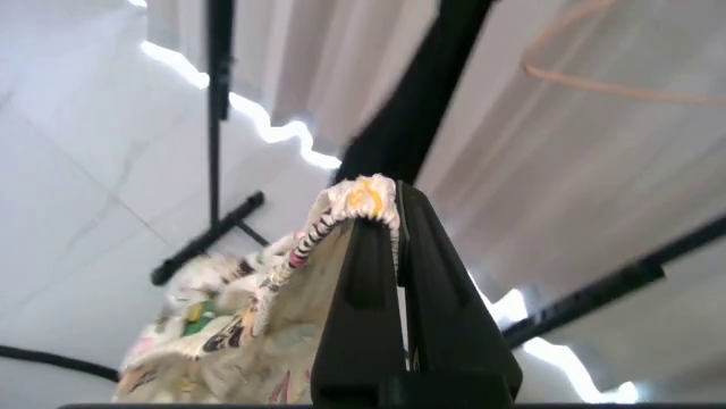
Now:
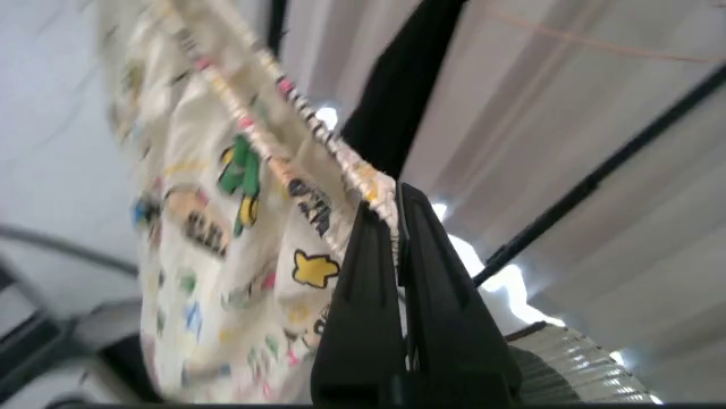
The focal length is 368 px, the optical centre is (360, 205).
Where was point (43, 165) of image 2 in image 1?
out of view
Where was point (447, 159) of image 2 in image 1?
[439, 187]
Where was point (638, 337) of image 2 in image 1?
[655, 373]
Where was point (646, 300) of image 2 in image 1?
[666, 337]
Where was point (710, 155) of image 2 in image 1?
out of view
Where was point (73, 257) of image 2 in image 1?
out of view
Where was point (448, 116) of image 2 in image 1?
[439, 140]
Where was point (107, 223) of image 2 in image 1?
[29, 301]
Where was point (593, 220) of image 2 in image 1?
[609, 255]
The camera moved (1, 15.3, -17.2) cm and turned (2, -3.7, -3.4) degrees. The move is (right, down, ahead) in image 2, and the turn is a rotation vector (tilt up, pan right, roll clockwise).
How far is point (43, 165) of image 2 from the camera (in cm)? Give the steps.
Match in image 1: out of view, so can't triangulate
Depth by eye ≈ 109.0 cm
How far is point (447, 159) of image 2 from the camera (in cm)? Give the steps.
Match in image 1: (439, 187)
Lens distortion: small
With the camera's turn undone = (439, 187) rotated by (-2, 3.7, 3.4) degrees = (465, 205)
Shift in y = 205 - 159 = 46 px
Pixels from centre = 205 - 205 = 0 px
Depth = (focal length · move down - pixels from centre · move ahead) / shift = (368 · 15.3 - 0 · (-17.2)) / 46 = (5630.4 - 0) / 46 = 5630.4 / 46 = 122.4 cm
